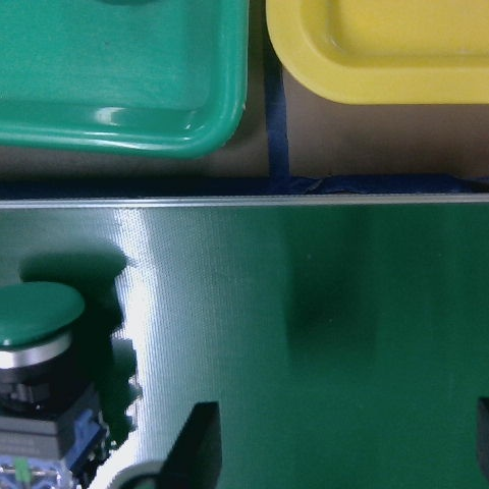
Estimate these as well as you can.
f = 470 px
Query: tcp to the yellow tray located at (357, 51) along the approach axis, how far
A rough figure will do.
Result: 0.07 meters
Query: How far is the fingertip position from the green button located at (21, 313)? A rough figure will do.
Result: 0.12 meters
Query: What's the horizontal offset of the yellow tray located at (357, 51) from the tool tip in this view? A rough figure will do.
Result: right 0.01 meters
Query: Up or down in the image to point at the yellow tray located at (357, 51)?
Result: up
